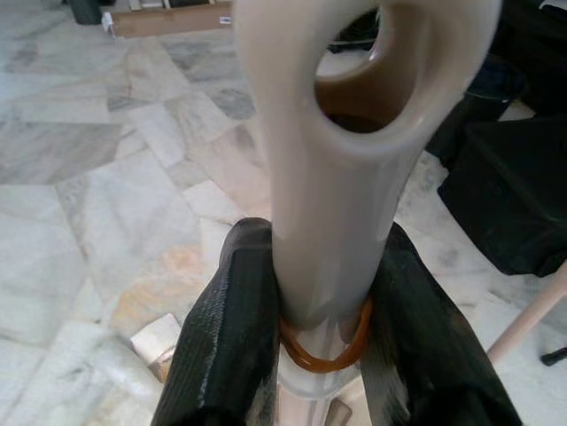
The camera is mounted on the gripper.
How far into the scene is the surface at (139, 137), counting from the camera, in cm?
Approximately 122 centimeters.
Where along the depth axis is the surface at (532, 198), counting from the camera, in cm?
Approximately 83 centimeters.
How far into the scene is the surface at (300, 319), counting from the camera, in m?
Approximately 0.07 meters.
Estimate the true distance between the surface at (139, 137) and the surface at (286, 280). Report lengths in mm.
Approximately 1284 millimeters.
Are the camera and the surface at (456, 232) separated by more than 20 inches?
Yep.
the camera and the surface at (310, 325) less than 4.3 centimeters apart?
Nope.
